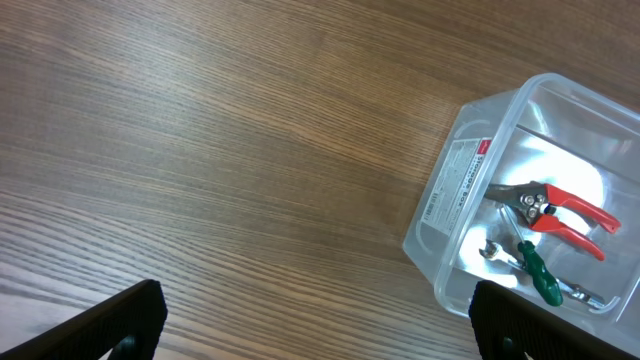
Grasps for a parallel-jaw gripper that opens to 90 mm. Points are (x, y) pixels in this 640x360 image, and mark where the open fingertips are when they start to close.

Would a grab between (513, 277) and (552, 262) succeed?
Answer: Yes

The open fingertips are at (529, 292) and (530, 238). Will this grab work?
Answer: No

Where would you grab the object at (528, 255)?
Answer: [[514, 279], [544, 250]]

